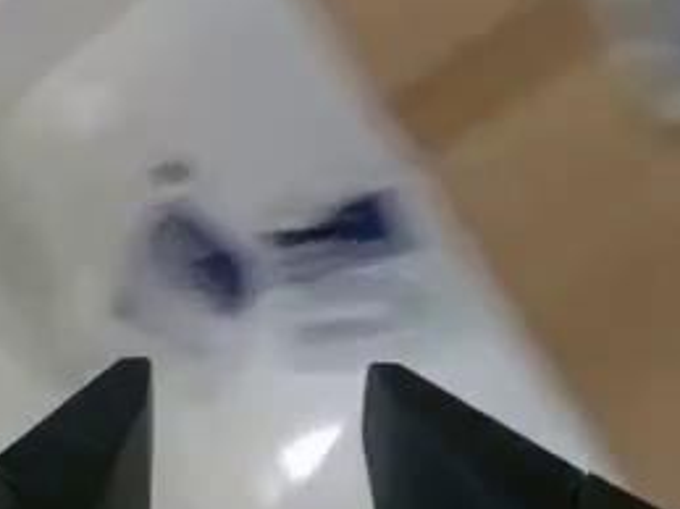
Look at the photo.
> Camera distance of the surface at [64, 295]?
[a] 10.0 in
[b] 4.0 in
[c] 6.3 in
[a] 10.0 in
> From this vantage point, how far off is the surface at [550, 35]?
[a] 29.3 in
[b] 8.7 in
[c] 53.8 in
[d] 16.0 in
[b] 8.7 in
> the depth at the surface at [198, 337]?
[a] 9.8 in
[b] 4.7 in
[a] 9.8 in
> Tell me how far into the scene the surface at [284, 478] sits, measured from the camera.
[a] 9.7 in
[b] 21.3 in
[a] 9.7 in
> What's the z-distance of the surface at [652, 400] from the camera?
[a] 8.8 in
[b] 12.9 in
[a] 8.8 in
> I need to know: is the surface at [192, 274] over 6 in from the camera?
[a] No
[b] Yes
[b] Yes
